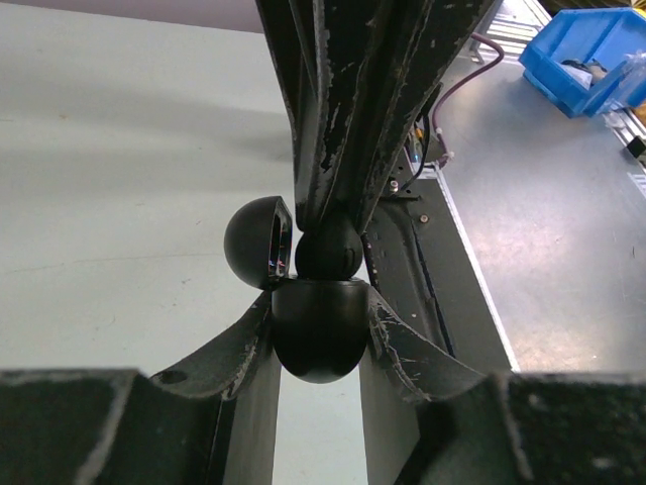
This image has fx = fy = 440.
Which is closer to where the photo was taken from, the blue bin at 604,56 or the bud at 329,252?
The bud
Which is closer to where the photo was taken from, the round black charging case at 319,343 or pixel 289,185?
The round black charging case at 319,343
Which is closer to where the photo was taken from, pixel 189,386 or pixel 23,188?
Pixel 189,386
